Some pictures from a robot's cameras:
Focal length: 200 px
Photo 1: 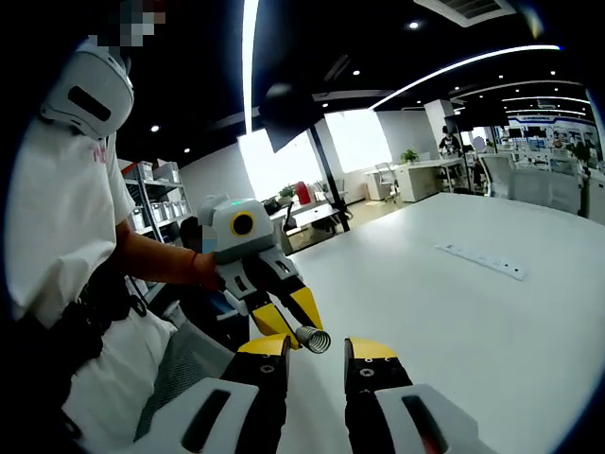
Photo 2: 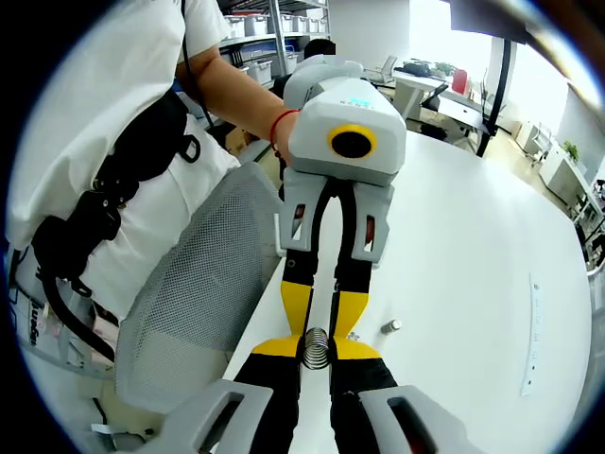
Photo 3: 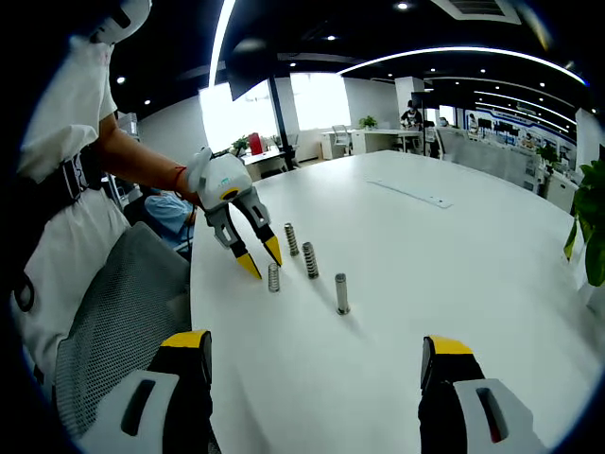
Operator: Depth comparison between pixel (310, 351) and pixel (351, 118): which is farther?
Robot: pixel (351, 118)
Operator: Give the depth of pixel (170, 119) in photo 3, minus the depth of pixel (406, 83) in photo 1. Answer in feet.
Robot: -1.8 ft
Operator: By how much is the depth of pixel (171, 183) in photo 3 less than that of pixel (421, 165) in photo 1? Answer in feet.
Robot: 9.4 ft
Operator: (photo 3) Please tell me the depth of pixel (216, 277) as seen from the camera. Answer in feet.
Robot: 1.1 ft
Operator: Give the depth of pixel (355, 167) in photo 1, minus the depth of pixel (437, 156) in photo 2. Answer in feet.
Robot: 13.5 ft
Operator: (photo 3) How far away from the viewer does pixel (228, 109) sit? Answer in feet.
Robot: 10.7 ft
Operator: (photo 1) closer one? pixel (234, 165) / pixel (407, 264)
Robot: pixel (407, 264)
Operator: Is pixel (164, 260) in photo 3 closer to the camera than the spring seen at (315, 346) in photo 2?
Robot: nope
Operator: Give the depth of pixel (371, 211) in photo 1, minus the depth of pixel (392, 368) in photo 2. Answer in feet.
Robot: 12.3 ft
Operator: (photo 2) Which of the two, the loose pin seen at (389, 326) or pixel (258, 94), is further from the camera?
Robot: the loose pin seen at (389, 326)
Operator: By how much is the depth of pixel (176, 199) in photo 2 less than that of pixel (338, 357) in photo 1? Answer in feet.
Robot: 0.4 ft
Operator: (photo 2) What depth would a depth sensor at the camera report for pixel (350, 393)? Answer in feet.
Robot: 0.2 ft
